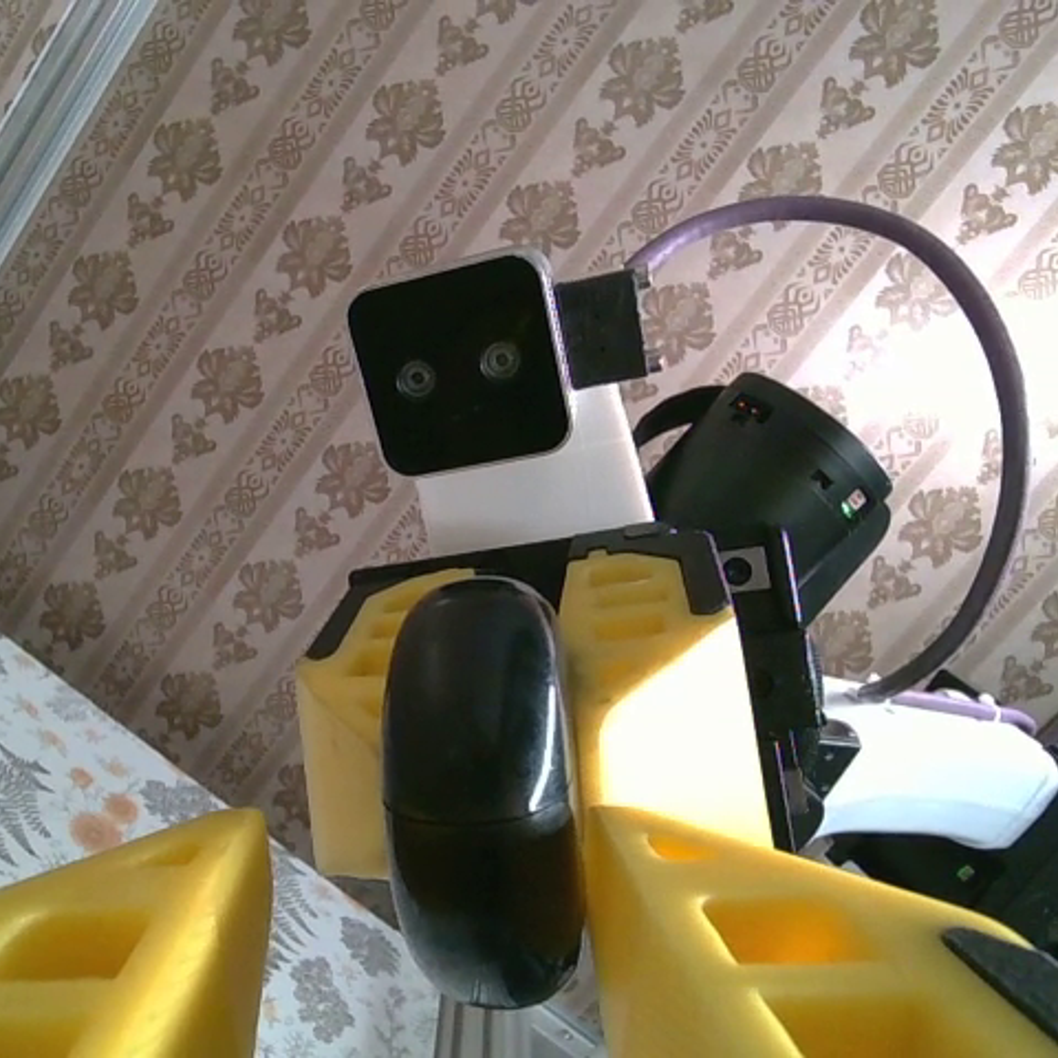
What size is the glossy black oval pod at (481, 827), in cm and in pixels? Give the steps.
Physical span: about 4.7 cm
Opposite edges: (465, 581), (494, 1005)
Span in the image = sqrt((494 - 465)^2 + (1005 - 581)^2) = 425 px
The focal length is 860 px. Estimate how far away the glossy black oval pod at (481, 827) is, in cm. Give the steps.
Depth = focal length * physical span / span in the image = 860 * 4.7 / 425 = 9.5 cm
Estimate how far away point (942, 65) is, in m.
0.67
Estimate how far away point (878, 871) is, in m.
0.44
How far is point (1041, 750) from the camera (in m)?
0.40
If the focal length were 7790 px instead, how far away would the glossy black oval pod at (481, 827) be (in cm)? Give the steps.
Depth = focal length * physical span / span in the image = 7790 * 4.7 / 425 = 86.1 cm
